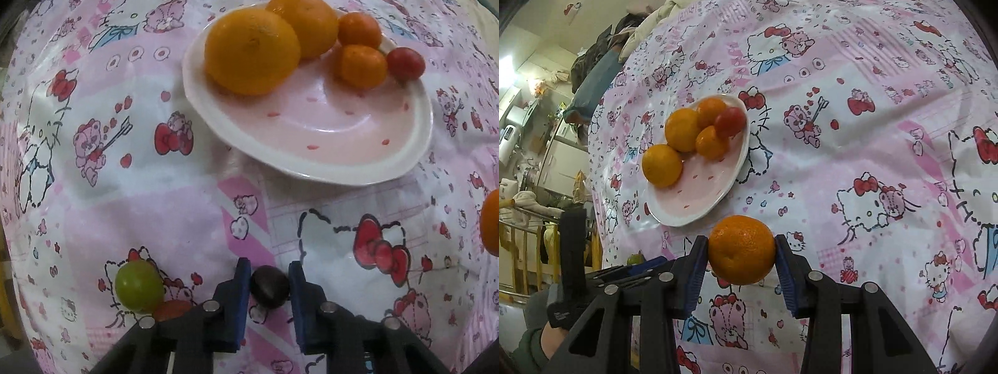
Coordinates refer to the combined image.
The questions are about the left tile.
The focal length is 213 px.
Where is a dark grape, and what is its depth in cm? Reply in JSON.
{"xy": [269, 290], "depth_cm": 11.2}
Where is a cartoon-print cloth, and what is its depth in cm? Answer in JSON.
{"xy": [170, 198], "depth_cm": 11.9}
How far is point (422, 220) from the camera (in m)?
0.132
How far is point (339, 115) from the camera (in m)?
0.142
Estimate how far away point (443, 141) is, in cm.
15.0
